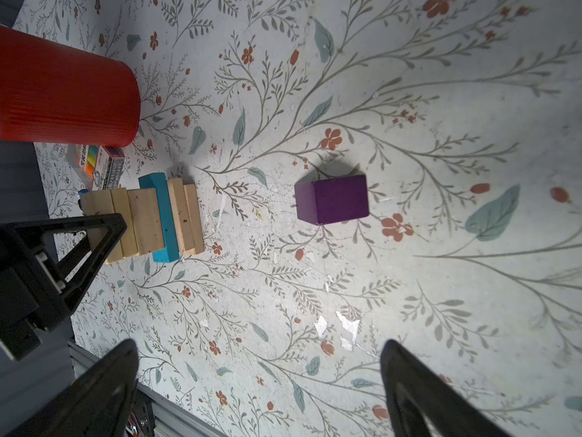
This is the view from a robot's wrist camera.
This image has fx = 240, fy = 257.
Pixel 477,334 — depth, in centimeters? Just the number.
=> 17.2
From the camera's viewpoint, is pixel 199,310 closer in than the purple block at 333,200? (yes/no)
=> no
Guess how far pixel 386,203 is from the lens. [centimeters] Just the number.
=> 18.2
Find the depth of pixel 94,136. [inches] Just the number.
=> 10.7
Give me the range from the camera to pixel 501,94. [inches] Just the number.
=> 5.8
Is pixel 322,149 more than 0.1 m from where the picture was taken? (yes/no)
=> yes
